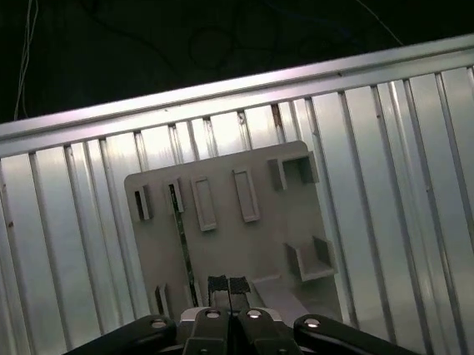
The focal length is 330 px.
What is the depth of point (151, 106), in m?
0.372
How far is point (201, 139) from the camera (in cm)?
37.4
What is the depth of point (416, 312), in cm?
37.3
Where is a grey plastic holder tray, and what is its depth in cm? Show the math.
Pixel: (249, 209)
Endpoints: (141, 264), (322, 227)
Size in pixels = sqrt((322 - 141)**2 + (264 - 227)**2) = 185 px
Physical size ~ 20.4 cm
Depth = focal length * physical size / size in pixels = 330 * 20.4 / 185 = 36.4 cm
